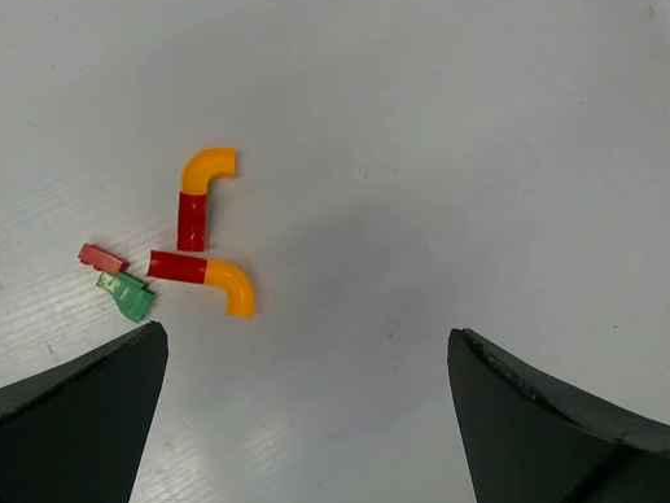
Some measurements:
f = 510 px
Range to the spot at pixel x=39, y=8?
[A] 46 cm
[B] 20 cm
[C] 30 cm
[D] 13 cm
[C]
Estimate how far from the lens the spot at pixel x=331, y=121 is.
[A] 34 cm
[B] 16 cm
[A]
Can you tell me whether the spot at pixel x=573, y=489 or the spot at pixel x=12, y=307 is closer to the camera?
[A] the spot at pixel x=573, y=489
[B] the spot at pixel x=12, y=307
[A]
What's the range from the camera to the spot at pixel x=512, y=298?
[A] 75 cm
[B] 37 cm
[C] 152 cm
[B]
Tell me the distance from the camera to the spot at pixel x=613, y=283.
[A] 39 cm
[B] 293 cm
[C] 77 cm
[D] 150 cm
[A]
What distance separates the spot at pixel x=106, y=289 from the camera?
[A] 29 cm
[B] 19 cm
[A]
